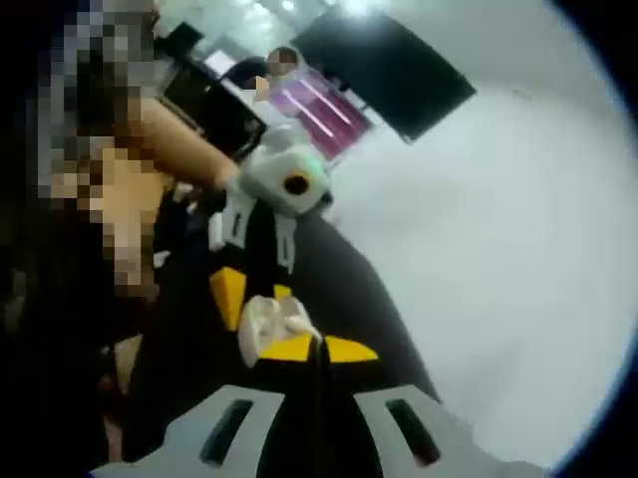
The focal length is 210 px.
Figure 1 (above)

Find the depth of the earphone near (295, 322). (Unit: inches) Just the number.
5
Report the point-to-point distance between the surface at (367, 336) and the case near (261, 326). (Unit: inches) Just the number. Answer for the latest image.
11
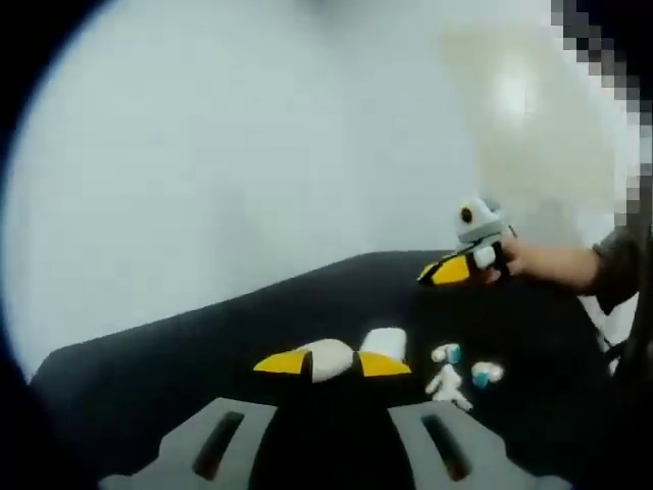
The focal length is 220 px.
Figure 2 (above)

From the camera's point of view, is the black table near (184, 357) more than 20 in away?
No
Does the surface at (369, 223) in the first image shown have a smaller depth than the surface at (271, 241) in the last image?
No
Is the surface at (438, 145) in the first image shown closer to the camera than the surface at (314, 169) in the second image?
No
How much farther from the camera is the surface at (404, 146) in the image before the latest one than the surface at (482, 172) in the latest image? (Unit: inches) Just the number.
23
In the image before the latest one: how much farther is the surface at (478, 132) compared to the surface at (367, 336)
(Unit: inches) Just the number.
17
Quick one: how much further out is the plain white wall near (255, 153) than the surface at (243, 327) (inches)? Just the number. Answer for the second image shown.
9
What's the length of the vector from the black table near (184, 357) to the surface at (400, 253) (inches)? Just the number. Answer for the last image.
29
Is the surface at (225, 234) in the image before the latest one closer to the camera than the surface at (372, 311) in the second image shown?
Yes
